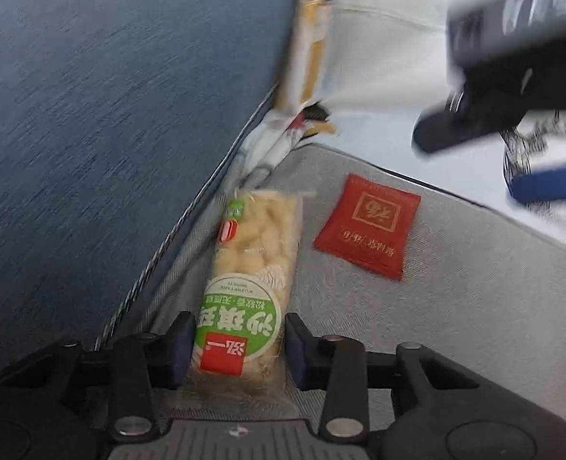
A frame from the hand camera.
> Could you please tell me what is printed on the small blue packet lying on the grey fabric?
The small packet is actually red, not blue, and it has gold-coloured Chinese characters on it.
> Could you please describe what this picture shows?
A clear-wrapped snack with a green and white label sits between black gripper fingers on a grey fabric surface, with a small red packet nearby and blue-grey fabric on the left.
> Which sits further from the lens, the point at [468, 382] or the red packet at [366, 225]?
the red packet at [366, 225]
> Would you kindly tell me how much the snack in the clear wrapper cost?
I'm sorry, but I can't tell its price from the photo.
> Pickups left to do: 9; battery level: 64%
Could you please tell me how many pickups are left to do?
There are 9 pickups left to do.
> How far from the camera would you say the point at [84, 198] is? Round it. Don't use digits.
four inches
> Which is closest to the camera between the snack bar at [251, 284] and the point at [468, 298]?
the snack bar
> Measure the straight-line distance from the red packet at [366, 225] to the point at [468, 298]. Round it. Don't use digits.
three inches
